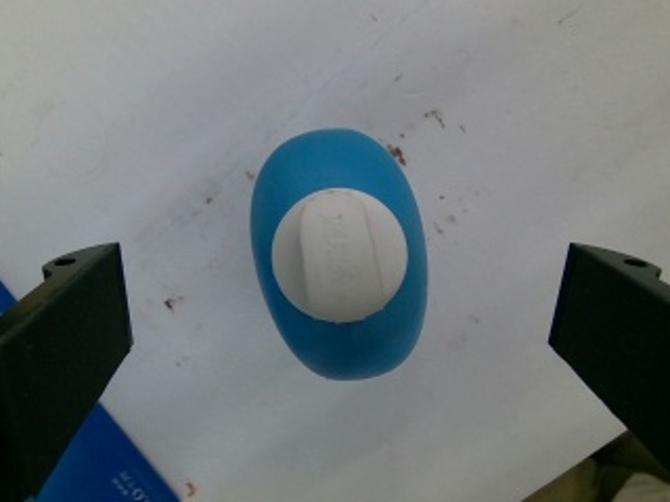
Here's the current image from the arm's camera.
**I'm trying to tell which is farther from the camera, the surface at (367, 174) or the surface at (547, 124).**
surface at (547, 124)

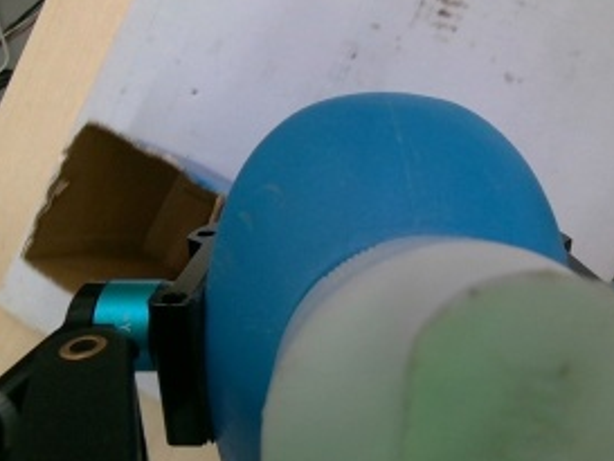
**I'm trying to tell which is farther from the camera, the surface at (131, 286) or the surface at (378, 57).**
surface at (378, 57)

